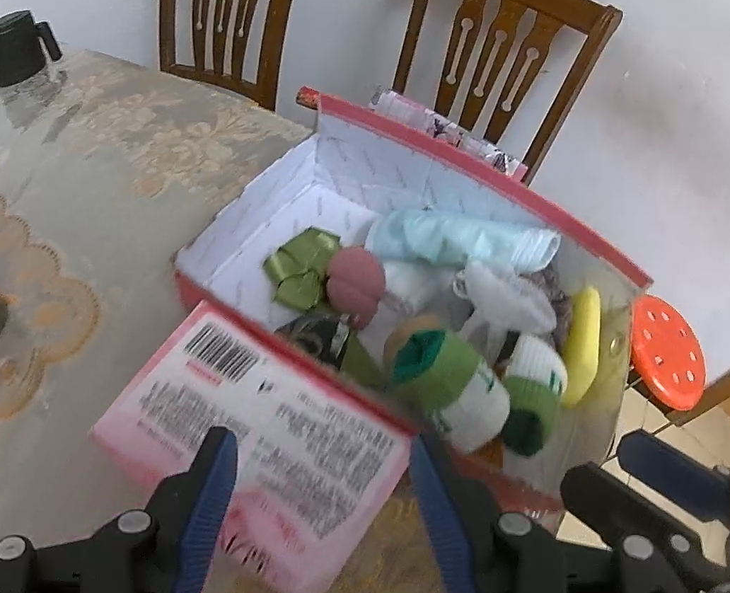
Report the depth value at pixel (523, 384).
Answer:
The camera sees pixel (523, 384) at a depth of 21.8 centimeters.
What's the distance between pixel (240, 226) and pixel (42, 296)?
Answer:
The distance from pixel (240, 226) to pixel (42, 296) is 16.6 centimeters.
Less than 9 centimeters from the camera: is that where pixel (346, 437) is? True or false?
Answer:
false
